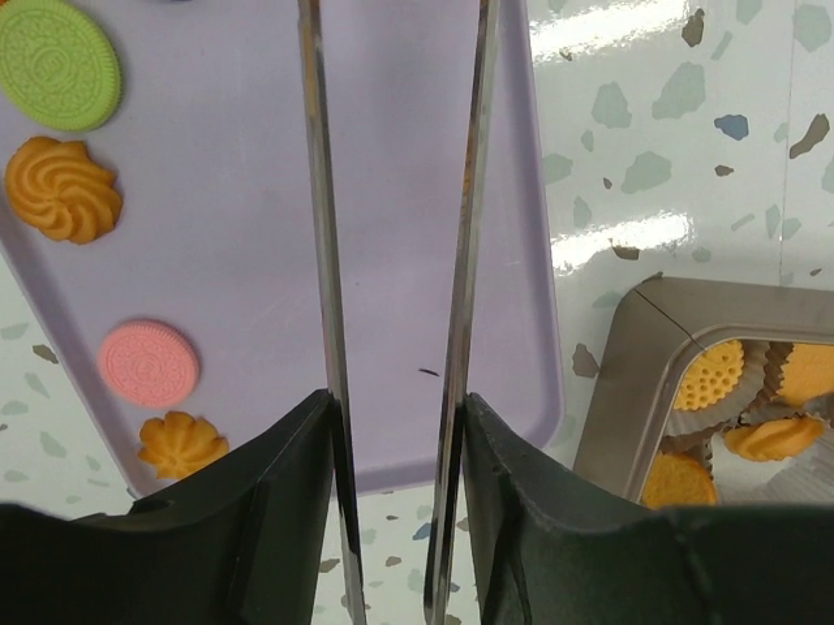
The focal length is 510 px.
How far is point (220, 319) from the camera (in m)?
0.231
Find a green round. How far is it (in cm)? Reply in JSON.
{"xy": [59, 64], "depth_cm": 18.1}
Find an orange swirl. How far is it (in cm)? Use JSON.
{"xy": [59, 192], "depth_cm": 19.3}
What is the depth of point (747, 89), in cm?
20.3
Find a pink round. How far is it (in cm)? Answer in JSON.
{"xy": [149, 363], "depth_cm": 23.2}
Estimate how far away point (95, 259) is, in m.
0.218
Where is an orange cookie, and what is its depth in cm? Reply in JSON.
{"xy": [184, 443], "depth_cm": 24.6}
